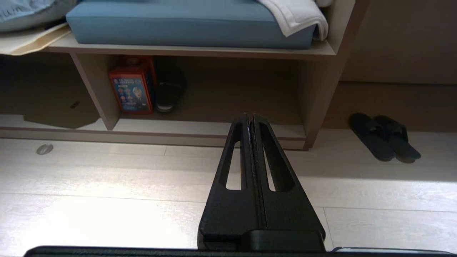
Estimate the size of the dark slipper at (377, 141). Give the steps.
Real size ≈ 25.5 cm
Edge pixels: (354, 113), (392, 158)
Apparent size = √((392 − 354)² + (158 − 113)²) = 59 px
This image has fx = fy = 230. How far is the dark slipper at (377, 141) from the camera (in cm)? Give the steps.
Distance from the camera = focal length × real size / apparent size = 230 × 25.5 / 59 = 99.4 cm
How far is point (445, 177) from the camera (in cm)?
87.2
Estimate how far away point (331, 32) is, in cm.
70.2
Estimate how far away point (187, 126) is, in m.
0.94
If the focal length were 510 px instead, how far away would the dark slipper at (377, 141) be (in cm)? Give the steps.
Distance from the camera = focal length × real size / apparent size = 510 × 25.5 / 59 = 220.4 cm
